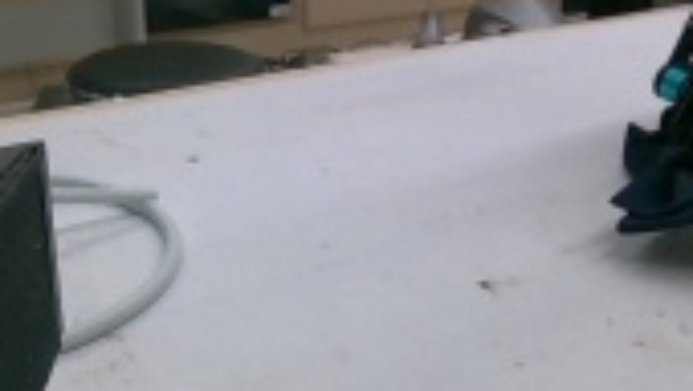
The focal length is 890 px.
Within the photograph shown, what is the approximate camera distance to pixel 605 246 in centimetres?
30.8

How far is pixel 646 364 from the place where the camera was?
9.54 inches

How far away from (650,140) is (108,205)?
218 mm

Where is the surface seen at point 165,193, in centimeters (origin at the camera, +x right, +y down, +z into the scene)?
(-7.2, -0.1, 34.8)

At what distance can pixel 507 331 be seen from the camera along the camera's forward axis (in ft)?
0.843

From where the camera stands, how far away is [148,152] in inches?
15.31

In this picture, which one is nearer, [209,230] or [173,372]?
[173,372]

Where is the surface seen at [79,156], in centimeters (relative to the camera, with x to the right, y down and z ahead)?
(-11.6, -1.7, 38.1)

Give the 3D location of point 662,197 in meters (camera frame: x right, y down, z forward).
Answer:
(0.109, 0.000, 0.310)

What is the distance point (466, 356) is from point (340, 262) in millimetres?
64

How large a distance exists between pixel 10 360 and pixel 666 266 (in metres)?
0.252

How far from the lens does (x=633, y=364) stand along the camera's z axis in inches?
9.54

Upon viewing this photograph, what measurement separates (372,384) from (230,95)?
26.5 cm

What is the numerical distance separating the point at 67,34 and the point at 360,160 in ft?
5.667

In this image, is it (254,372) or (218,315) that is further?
(218,315)

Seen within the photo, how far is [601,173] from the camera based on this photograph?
1.224 ft

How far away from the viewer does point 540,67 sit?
52.7 centimetres

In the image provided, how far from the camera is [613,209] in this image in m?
0.338

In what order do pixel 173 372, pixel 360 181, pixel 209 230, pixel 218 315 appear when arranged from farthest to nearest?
pixel 360 181 → pixel 209 230 → pixel 218 315 → pixel 173 372

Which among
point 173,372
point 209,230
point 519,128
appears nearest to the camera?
point 173,372

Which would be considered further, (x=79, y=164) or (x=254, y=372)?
(x=79, y=164)

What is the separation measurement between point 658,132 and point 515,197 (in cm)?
6.9

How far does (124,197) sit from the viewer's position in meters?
0.331
